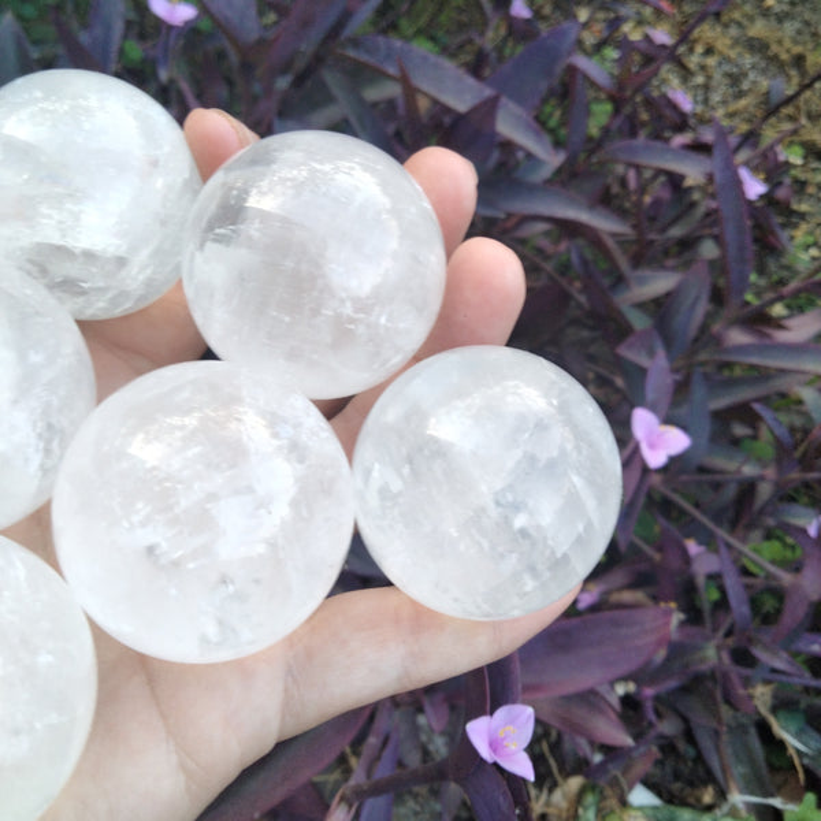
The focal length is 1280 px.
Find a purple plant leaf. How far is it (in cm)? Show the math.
Location: (450, 89)
Endpoints: (357, 37), (563, 155)
Span in the image = √((563 − 357)² + (155 − 37)²) = 237 px
Physical span ≈ 9.6 cm
Depth = focal length × physical span / span in the image = 1280 × 9.6 / 237 = 51.8 cm
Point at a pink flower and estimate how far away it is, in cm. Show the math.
Location: (505, 738)
Endpoints: (490, 716), (532, 779)
Span in the image = √((532 − 490)² + (779 − 716)²) = 76 px
Physical span ≈ 2.3 cm
Depth = focal length × physical span / span in the image = 1280 × 2.3 / 76 = 38.7 cm
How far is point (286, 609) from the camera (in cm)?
38.0
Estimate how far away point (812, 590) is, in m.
0.462
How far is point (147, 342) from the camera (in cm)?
47.9
